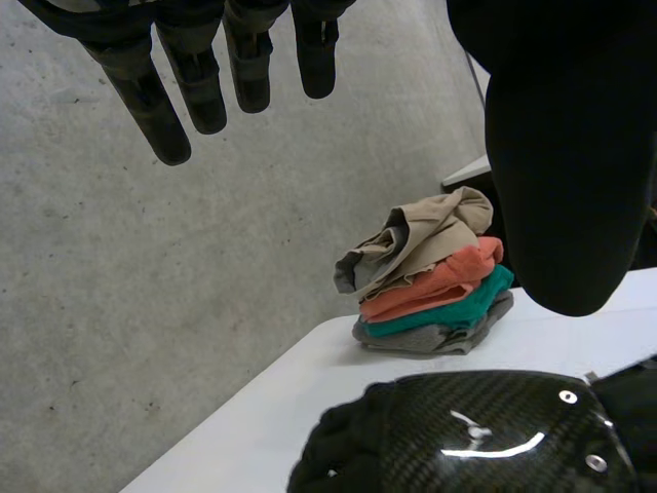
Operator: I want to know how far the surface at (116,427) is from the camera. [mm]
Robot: 583 mm.
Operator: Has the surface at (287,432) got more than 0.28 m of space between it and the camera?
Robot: Yes.
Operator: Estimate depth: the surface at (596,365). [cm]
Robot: 42.4 cm.
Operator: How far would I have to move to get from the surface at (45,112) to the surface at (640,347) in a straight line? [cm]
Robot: 83.7 cm.
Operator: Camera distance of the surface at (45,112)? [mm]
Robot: 600 mm.
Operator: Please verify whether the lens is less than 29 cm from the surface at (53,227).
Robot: No.
